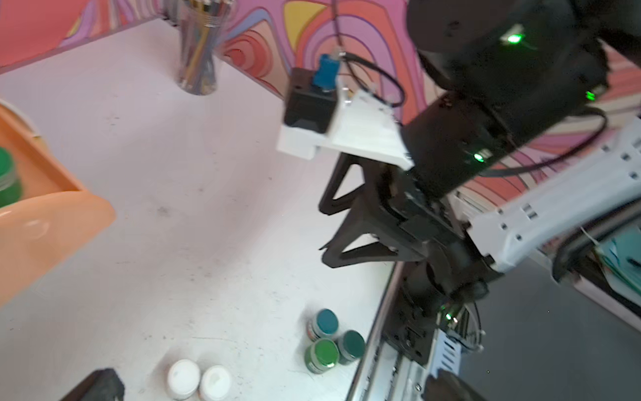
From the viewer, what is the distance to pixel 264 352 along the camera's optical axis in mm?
409

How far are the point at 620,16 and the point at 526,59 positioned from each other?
0.154 ft

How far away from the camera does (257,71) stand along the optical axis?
0.82 m

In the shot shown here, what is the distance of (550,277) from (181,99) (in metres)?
0.79

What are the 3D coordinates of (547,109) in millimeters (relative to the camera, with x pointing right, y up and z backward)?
(133, 51, -222)

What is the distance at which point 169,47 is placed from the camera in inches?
27.08

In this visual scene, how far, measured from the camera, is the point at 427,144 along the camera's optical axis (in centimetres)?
24.4

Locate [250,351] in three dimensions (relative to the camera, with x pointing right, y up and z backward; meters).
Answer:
(-0.088, -0.175, -0.403)

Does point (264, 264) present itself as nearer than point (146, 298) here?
No

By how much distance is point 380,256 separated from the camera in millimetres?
281

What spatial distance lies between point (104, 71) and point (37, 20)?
0.421 ft

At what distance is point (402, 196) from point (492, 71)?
8.4 cm

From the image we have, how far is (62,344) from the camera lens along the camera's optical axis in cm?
32.0

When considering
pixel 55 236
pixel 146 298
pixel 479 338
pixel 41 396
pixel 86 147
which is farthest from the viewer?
pixel 479 338

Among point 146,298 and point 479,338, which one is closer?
point 146,298

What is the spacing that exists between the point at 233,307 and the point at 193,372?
0.10 m

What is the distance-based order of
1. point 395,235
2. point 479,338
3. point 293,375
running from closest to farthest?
point 395,235 < point 293,375 < point 479,338

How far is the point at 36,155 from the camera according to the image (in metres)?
0.22

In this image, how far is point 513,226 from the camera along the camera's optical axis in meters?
0.44

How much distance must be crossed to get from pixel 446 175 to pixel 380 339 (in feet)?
1.05

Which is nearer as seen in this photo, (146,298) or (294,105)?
(294,105)

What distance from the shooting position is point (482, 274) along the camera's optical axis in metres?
0.45

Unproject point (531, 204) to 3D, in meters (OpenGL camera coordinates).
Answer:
(0.243, -0.004, -0.436)
